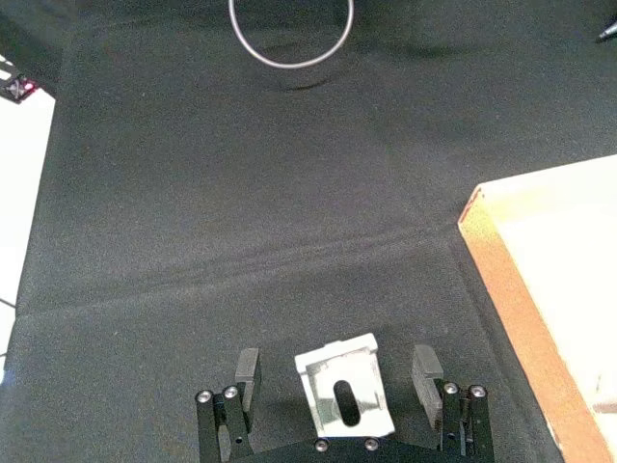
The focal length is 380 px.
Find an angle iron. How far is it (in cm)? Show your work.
Pixel: (344, 394)
Endpoints: (307, 399), (382, 383)
Size in the image = √((382 - 307)² + (399 - 383)²) = 77 px
Physical size ≈ 3.5 cm
Distance = focal length × physical size / size in the image = 380 × 3.5 / 77 = 17.3 cm
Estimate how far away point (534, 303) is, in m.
0.169
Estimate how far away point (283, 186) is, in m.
0.250
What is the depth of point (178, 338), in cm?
20.6
